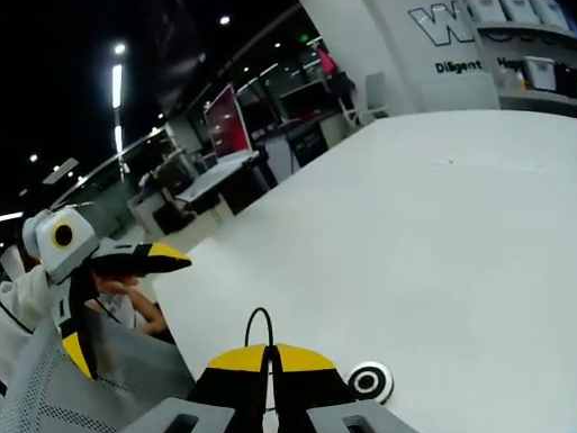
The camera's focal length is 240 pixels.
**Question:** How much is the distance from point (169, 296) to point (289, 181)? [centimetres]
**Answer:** 47.4

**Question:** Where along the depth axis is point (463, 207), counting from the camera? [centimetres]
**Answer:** 29.4

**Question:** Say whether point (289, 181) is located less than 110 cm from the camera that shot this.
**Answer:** yes

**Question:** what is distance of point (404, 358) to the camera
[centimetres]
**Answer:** 16.6

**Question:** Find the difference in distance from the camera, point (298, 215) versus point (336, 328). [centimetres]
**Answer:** 27.0

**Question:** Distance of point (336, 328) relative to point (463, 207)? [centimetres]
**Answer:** 26.5

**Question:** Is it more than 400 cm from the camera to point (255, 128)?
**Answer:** no

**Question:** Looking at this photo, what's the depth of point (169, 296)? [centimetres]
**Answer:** 41.6

